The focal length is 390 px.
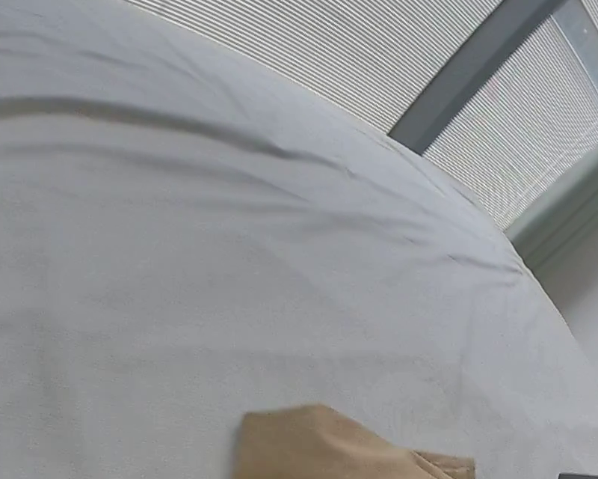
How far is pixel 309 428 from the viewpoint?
236 millimetres

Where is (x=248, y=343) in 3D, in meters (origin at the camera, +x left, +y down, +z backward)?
(0.045, 0.085, -0.327)

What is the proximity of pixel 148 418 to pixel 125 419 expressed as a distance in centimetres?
1.5

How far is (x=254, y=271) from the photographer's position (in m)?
0.403

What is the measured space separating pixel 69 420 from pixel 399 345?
0.341 metres

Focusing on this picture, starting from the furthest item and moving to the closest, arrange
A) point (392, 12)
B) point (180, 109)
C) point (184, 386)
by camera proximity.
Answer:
point (392, 12) → point (180, 109) → point (184, 386)

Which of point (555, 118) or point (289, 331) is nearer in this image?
point (289, 331)

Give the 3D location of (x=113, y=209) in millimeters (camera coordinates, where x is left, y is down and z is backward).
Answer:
(172, -34, -367)

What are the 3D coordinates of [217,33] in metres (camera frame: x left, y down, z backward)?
(0.251, -0.596, -1.137)

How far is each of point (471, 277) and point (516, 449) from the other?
1.359 ft

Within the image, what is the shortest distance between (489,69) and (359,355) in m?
1.248

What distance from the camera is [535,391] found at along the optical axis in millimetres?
521

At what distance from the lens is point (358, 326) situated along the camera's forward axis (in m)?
0.420

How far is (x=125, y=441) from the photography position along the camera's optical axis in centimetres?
21.7

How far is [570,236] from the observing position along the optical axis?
163.4 centimetres

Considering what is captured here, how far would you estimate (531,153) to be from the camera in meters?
1.491

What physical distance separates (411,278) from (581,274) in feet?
5.349

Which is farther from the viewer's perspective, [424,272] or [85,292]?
[424,272]

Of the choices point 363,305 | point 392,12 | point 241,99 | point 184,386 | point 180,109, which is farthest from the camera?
point 392,12

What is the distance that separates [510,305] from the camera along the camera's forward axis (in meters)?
0.763

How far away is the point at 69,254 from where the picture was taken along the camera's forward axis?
1.006ft

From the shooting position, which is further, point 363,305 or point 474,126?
point 474,126

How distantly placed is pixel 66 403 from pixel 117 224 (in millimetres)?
176
